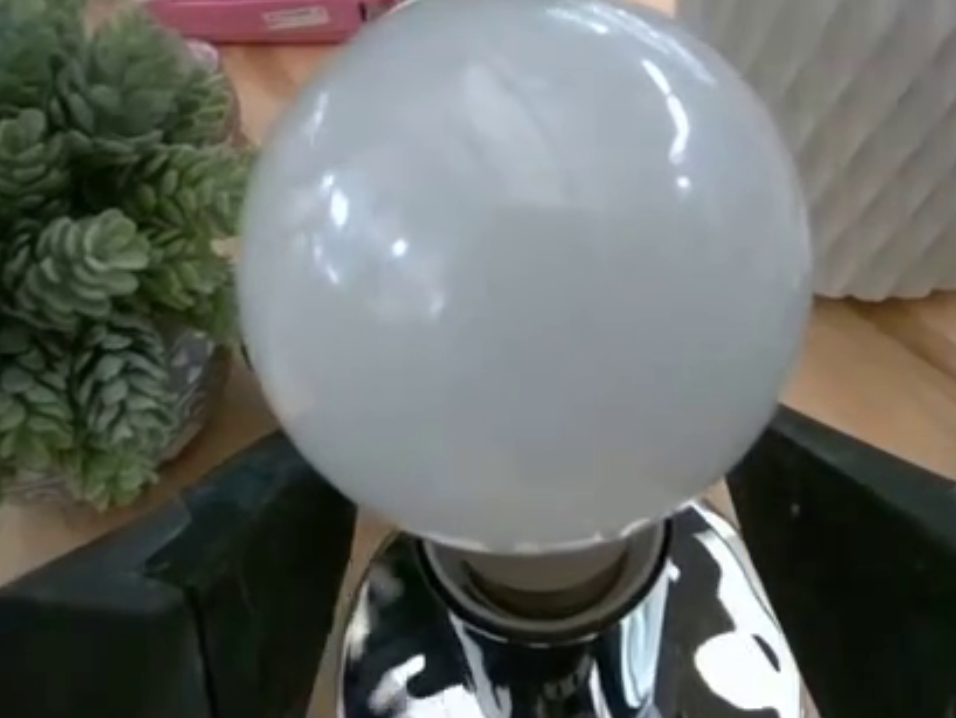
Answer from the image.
To nest the lightbulb seen at (x=524, y=258) onto the ribbed white cup seen at (x=938, y=47), which horizontal direction must the lightbulb seen at (x=524, y=258) move as the camera sees it: left or right?
=> right
If the image is covered over from the top downward, is the ribbed white cup seen at (x=938, y=47) hidden before the lightbulb seen at (x=524, y=258)?
=> yes
Sweeping a ruler's edge bottom-to-top across the picture, which object does it meet first, the lightbulb seen at (x=524, y=258) or the ribbed white cup seen at (x=938, y=47)?
=> the lightbulb
If the arm adds an item to the left end of the row formed by the lightbulb seen at (x=524, y=258) and the ribbed white cup seen at (x=938, y=47), which one does it go next to, the lightbulb seen at (x=524, y=258) or the ribbed white cup seen at (x=938, y=47)?
=> the lightbulb
